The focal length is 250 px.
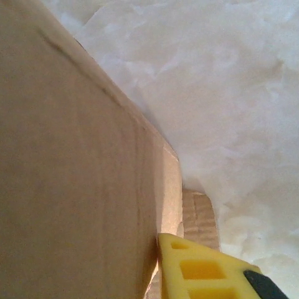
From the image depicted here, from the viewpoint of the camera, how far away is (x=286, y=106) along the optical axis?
0.14 meters

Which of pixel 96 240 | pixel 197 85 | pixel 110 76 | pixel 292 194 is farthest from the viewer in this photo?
pixel 110 76

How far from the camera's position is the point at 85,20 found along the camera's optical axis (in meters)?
0.19

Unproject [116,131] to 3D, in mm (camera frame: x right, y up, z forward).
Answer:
(-11, 6, 80)

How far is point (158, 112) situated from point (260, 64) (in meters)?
0.07

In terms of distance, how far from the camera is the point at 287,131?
0.439 feet

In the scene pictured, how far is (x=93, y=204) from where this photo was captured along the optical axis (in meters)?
0.06

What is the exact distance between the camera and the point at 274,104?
138 mm

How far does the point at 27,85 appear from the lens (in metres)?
0.05

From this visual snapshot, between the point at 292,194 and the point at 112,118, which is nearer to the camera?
the point at 112,118

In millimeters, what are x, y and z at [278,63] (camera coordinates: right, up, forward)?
(74, 49, 140)

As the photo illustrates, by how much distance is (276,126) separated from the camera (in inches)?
5.35

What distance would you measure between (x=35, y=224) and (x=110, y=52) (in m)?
0.16

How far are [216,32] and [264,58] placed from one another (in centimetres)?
3.5

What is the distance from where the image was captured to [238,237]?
13.4 centimetres

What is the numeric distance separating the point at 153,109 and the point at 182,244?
0.10m

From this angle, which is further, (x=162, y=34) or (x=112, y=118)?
(x=162, y=34)

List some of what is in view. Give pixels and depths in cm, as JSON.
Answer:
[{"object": "raised wall", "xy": [41, 174], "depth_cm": 4.9}]
